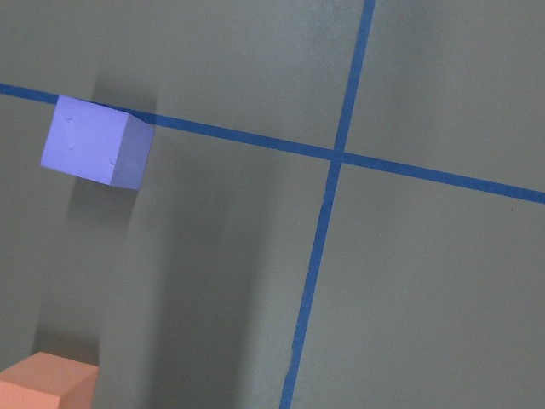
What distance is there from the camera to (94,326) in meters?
0.372

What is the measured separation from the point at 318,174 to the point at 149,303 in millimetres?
201

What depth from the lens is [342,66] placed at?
0.371 m

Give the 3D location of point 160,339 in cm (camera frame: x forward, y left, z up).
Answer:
(36.9, 10.5, -12.8)

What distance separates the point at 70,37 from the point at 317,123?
0.255m

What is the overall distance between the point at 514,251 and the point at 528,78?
16.0 centimetres

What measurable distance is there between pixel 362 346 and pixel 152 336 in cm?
19.6

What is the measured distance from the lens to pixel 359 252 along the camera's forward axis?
364mm

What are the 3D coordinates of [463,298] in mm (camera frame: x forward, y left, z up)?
(358, -174, -87)

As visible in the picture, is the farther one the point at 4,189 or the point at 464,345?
the point at 4,189

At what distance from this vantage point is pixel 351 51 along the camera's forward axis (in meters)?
0.371

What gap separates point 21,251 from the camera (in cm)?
37.8

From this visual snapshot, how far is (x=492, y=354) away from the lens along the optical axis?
356mm

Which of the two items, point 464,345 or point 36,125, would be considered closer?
point 464,345

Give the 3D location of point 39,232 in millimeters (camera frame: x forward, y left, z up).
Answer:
(378, 224, -28)

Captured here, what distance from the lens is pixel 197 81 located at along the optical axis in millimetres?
376

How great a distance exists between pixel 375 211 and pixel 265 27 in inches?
8.02

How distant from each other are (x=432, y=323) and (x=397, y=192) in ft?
0.407

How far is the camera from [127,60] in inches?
14.95

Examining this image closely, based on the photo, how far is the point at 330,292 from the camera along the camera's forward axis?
1.194 feet
